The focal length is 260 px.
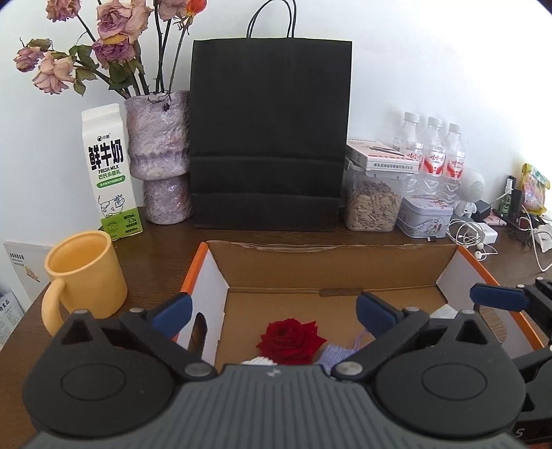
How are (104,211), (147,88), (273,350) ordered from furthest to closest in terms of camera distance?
(104,211), (147,88), (273,350)

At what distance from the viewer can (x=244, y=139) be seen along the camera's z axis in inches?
15.17

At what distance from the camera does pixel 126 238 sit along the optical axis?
1.340ft

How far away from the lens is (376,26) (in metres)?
0.366

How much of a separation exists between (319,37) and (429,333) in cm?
51.3

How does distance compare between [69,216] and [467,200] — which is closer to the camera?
[467,200]

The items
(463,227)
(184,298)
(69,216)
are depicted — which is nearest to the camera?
(184,298)

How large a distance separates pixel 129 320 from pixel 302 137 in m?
0.362

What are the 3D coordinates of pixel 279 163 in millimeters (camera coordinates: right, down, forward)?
(7, -107, 401)

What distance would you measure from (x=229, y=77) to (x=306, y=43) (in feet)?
0.430

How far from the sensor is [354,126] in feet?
1.551

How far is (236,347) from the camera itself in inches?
9.19

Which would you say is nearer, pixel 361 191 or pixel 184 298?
pixel 184 298

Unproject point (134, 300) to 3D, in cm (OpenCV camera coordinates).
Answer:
(-17.5, 8.7, 28.0)

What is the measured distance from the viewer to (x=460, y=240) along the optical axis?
1.391 ft

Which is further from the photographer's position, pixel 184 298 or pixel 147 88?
pixel 147 88

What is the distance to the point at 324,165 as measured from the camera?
39.8cm

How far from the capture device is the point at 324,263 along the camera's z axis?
287 mm

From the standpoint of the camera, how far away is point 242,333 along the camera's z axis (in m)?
0.250

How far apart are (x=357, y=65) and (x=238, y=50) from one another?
9.45 inches

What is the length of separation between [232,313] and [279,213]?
21.2 centimetres

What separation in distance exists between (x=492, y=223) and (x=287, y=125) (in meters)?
0.586

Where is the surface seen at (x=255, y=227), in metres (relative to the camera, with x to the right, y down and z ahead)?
(-0.033, -0.006, 0.449)
